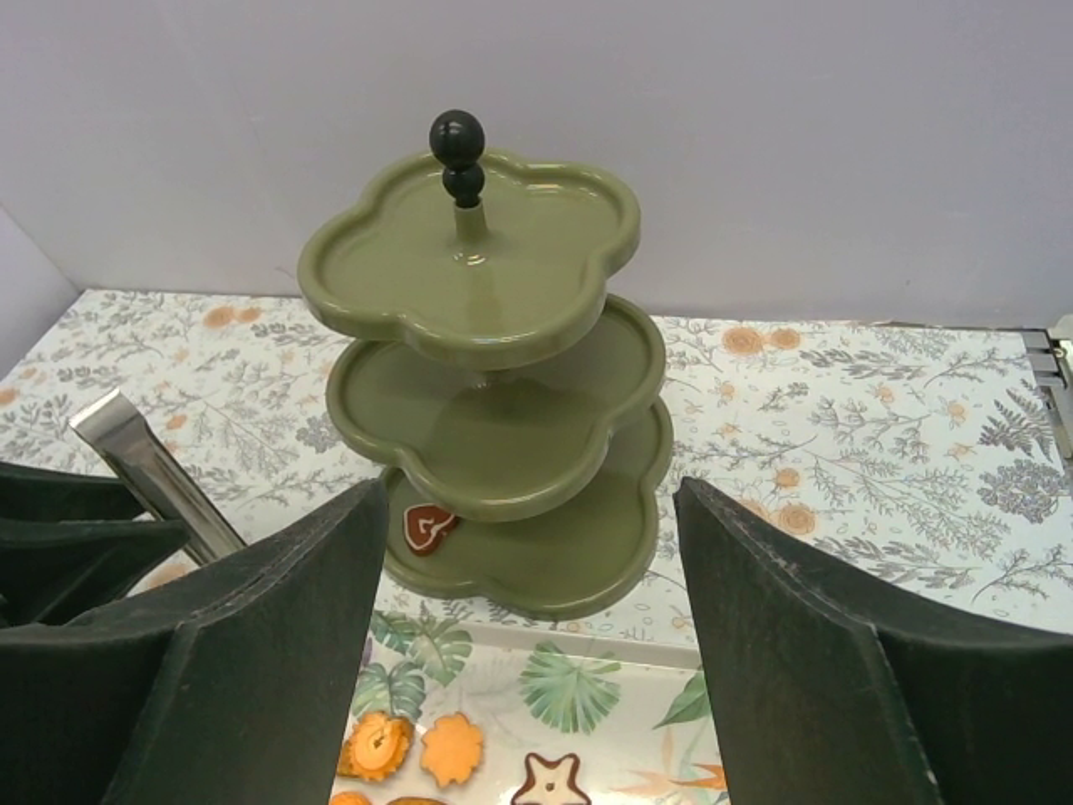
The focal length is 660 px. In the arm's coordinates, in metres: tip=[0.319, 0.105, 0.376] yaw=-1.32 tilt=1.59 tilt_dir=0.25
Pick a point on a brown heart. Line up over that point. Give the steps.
Brown heart: pixel (430, 524)
Going straight down, the gripper lands at: (621, 803)
Error right in the image ≈ -0.145 m
Error up in the image ≈ 0.208 m
Image right, in the arm's axes = (cos(yaw), sin(yaw)) = (cos(-1.32), sin(-1.32)) = (0.248, -0.969)
Image up, in the arm's axes = (-sin(yaw), cos(yaw)) = (0.969, 0.248)
Move = error right · image right + error up · image up = -0.145 · (0.248, -0.969) + 0.208 · (0.969, 0.248) = (0.166, 0.192) m
Target = tip + move = (0.319, 0.105) + (0.166, 0.192) = (0.485, 0.297) m
Distance to move = √(0.166² + 0.192²) = 0.254 m
Already lined up (within 0.02 m)? 0.254 ≥ 0.02, so no
